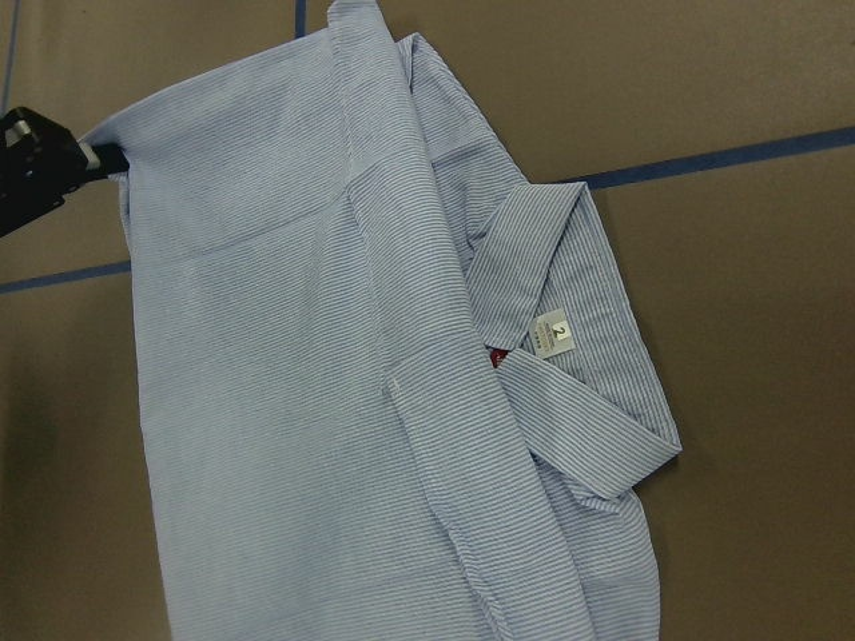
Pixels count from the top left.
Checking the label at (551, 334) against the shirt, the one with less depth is the label.
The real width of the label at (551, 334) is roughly 2.3 centimeters.
